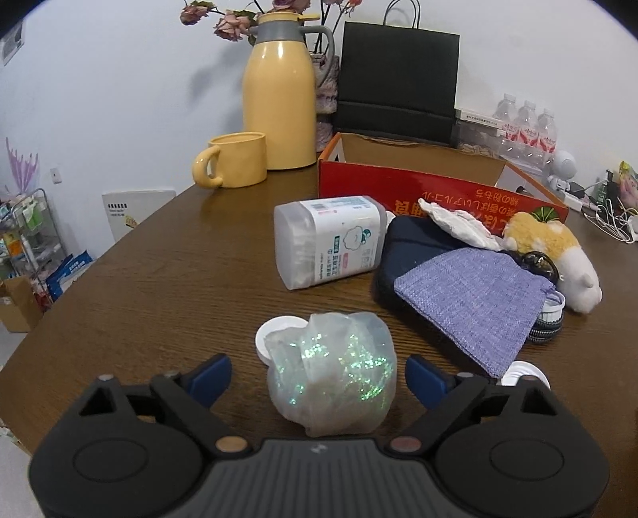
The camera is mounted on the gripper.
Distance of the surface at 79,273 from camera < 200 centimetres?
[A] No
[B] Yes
[B] Yes
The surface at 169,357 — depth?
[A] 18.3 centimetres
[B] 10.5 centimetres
[A] 18.3 centimetres
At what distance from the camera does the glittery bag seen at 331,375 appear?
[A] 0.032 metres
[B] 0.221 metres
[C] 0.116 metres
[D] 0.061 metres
[C] 0.116 metres
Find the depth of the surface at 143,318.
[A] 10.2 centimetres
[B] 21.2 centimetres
[B] 21.2 centimetres
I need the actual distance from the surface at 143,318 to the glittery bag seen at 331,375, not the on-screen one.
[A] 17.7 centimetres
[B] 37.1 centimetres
[A] 17.7 centimetres
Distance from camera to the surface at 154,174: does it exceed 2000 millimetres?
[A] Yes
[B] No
[B] No
